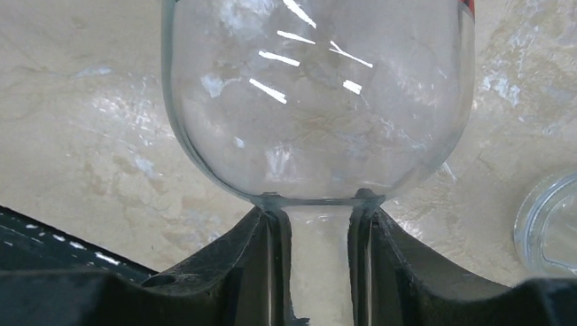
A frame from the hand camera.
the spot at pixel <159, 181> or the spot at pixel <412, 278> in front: The spot at pixel <412, 278>
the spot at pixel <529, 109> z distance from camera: 9.7 inches
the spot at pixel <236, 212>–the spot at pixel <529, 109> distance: 8.5 inches
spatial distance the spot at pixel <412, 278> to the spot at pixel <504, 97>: 8.7 inches
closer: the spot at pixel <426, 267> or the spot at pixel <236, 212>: The spot at pixel <426, 267>
